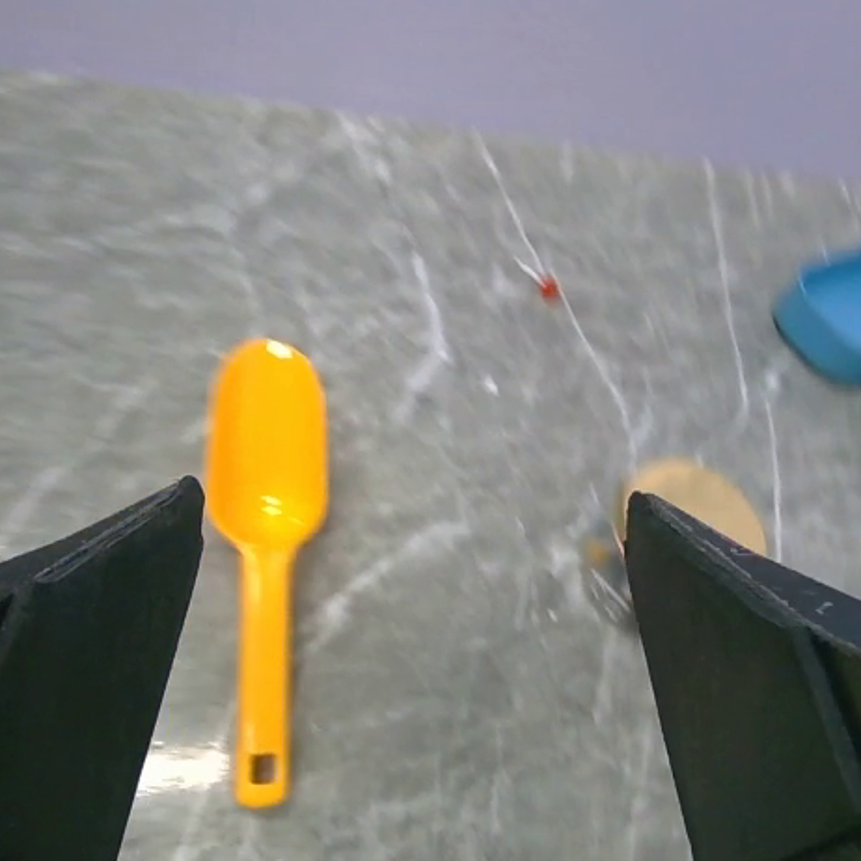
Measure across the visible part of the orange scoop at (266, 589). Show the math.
Physical size ≈ 22.9 cm
Endpoints: (266, 340), (266, 807)
Size in pixels = 807 − 340 = 467 px
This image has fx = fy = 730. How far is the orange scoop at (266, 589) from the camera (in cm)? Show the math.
Depth = focal length × physical size / size in pixels = 730 × 22.9 / 467 = 35.8 cm
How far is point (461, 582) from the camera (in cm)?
40.8
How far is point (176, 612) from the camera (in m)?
0.135
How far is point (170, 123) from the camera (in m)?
0.569
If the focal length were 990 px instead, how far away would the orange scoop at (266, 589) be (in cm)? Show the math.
Depth = focal length × physical size / size in pixels = 990 × 22.9 / 467 = 48.5 cm
